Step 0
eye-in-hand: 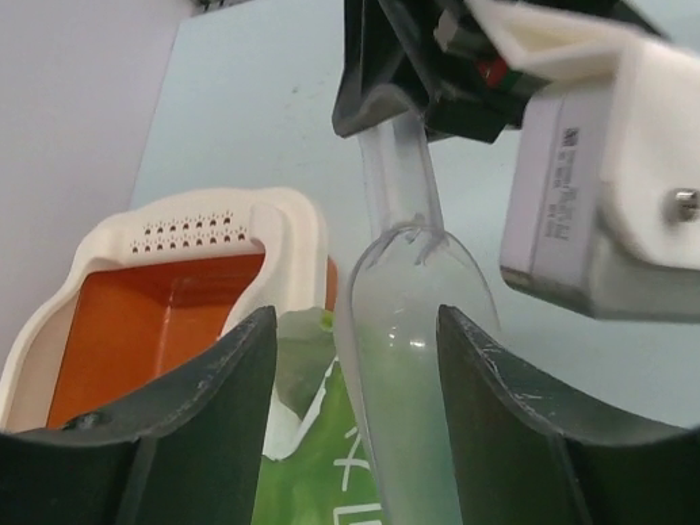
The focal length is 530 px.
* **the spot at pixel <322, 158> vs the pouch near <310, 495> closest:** the pouch near <310, 495>
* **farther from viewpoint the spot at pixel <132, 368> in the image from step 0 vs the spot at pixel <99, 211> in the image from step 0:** the spot at pixel <99, 211> in the image from step 0
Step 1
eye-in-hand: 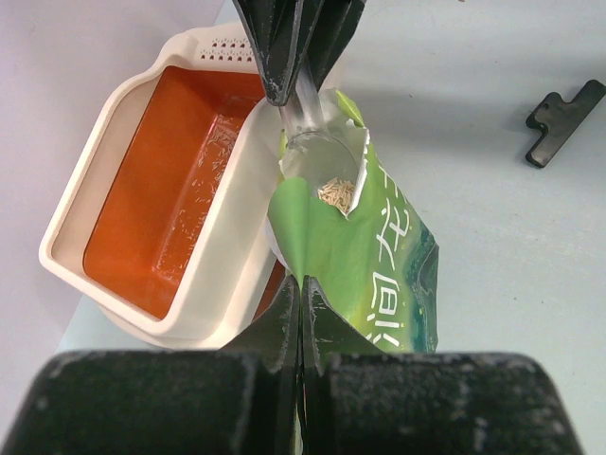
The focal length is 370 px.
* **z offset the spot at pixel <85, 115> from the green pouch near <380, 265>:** 33.5 cm
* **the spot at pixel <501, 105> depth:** 41.4 cm
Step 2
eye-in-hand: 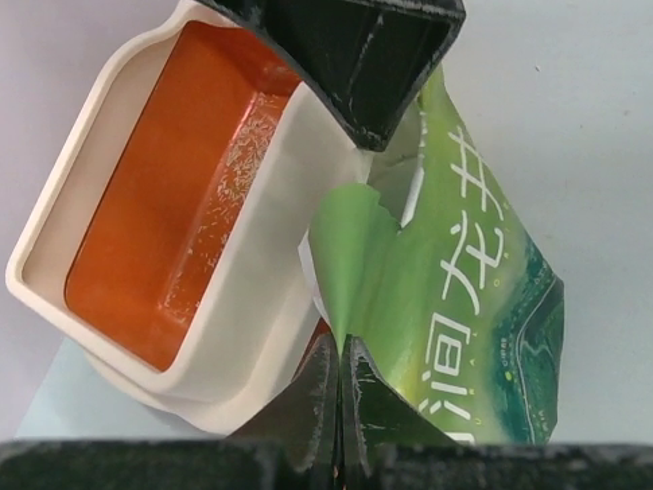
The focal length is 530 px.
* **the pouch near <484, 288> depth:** 24.2 cm
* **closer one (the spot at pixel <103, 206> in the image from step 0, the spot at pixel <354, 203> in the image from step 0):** the spot at pixel <354, 203> in the image from step 0
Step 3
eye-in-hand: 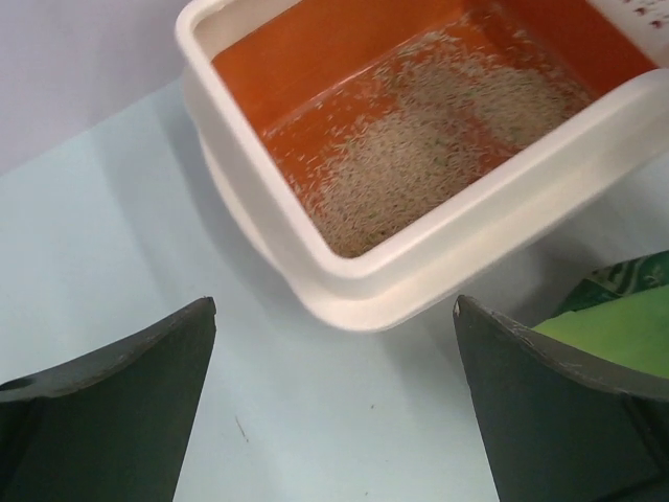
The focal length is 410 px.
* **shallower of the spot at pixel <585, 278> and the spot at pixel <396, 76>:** the spot at pixel <585, 278>
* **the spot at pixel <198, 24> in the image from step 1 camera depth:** 64.7 cm
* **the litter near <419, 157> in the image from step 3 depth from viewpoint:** 41.2 cm
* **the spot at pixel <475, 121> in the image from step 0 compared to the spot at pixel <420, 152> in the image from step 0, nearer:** the spot at pixel <475, 121> in the image from step 0
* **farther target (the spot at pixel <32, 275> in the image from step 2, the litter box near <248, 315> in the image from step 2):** the spot at pixel <32, 275> in the image from step 2
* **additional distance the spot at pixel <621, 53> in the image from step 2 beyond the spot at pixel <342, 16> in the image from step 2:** 24.7 cm
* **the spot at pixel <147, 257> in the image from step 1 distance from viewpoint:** 55.8 cm
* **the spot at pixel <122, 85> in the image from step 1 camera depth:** 45.5 cm
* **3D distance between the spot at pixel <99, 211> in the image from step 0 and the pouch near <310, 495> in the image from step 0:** 54.5 cm
